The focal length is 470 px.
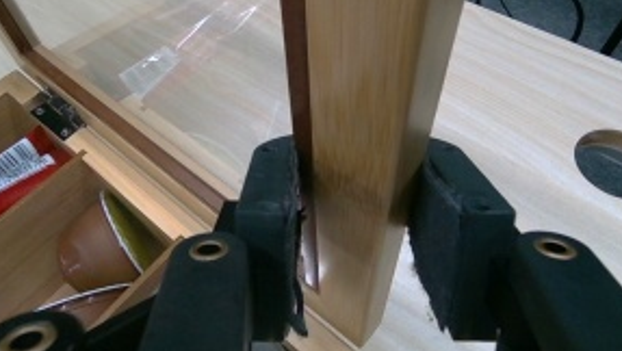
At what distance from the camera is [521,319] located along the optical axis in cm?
6.9

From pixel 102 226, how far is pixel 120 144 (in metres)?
0.04

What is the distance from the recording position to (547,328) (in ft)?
0.19

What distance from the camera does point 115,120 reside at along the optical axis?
216 millimetres

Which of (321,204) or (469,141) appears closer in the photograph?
(321,204)

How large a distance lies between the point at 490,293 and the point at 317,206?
38 millimetres

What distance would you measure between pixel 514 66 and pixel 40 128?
11.73 inches

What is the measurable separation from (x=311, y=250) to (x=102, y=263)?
12.4 cm

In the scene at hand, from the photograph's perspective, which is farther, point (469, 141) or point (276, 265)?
point (469, 141)

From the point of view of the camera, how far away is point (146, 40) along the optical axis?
1.196 ft

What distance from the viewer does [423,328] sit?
236 millimetres

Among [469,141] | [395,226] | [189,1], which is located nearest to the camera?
[395,226]

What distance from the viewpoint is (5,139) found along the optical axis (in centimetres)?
25.2

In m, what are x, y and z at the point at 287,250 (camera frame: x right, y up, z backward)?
(-0.004, -0.012, -0.075)

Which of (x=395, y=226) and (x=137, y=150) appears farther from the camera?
(x=137, y=150)

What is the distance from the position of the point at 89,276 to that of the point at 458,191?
187 mm

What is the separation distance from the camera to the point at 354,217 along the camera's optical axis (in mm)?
93

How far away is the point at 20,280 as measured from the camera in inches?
8.88

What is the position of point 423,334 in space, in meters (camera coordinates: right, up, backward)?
(0.055, -0.077, -0.235)

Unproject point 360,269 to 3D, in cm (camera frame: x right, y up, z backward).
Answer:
(1.1, -2.1, -10.6)

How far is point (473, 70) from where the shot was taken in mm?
324

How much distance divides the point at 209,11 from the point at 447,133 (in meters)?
0.22

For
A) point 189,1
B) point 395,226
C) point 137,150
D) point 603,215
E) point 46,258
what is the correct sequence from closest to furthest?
point 395,226 < point 137,150 < point 46,258 < point 603,215 < point 189,1
